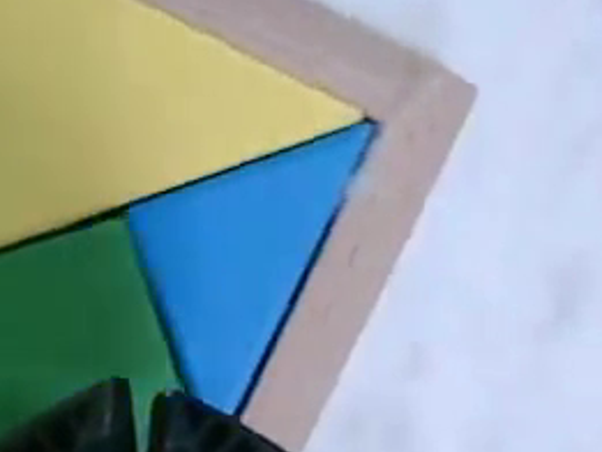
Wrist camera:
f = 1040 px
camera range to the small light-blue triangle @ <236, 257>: 14 centimeters
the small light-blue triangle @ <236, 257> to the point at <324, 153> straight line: 2 centimeters
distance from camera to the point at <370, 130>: 14 centimeters
